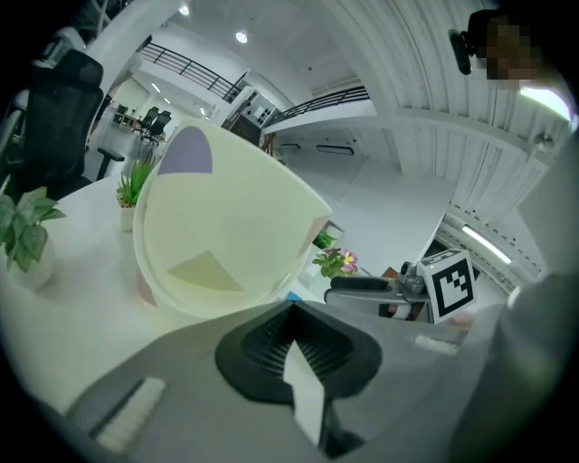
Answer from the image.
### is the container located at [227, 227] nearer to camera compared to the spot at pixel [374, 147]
Yes.

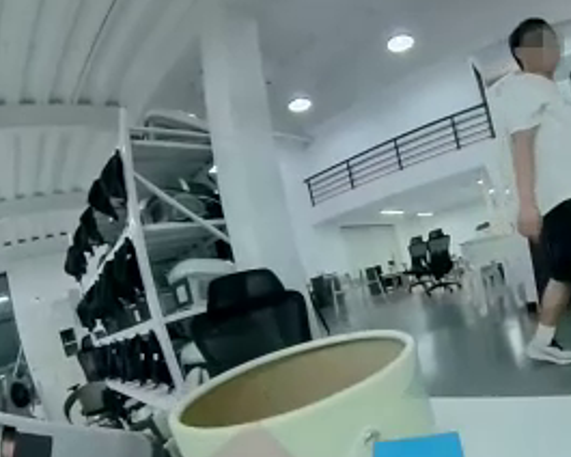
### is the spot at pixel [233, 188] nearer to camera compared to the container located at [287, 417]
No.

